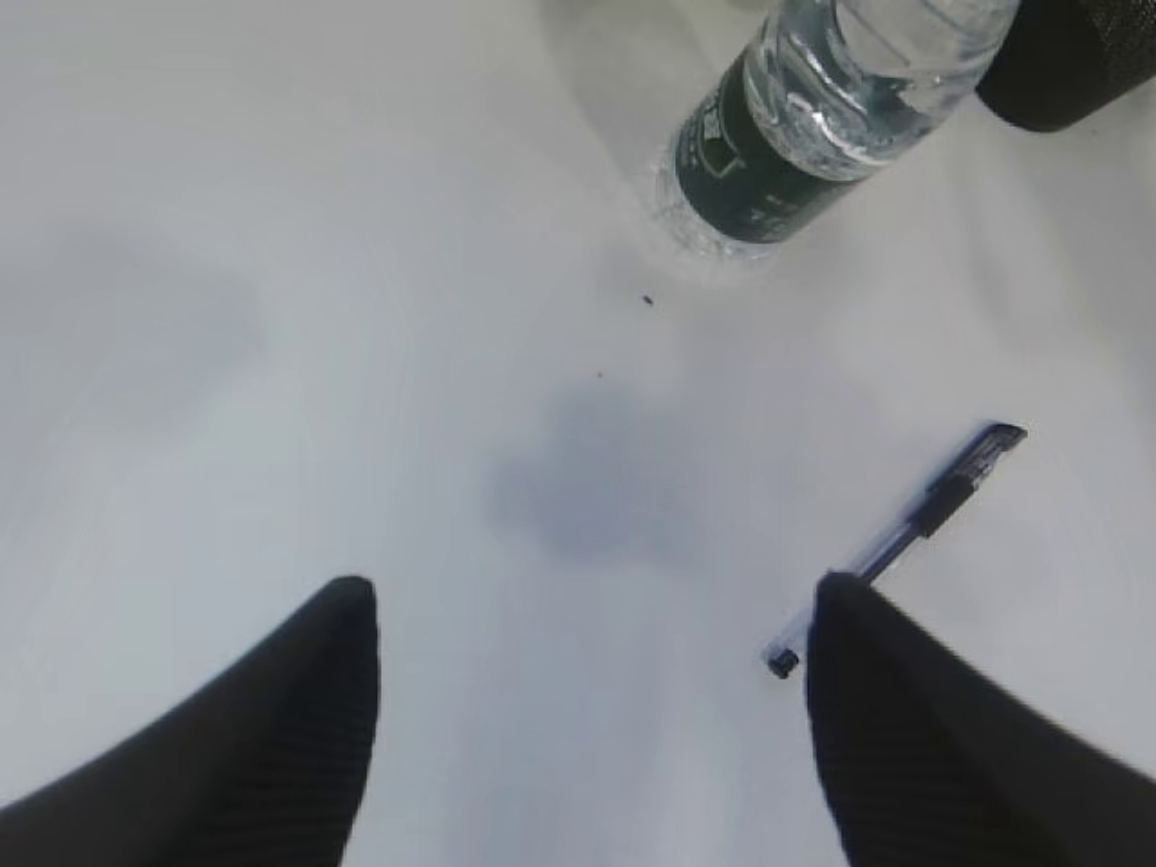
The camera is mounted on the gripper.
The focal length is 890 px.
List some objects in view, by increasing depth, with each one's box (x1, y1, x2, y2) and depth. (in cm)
clear plastic water bottle: [659, 0, 1019, 258], 25.0 cm
black pen: [764, 423, 1026, 679], 36.5 cm
black mesh cup: [977, 0, 1156, 132], 37.5 cm

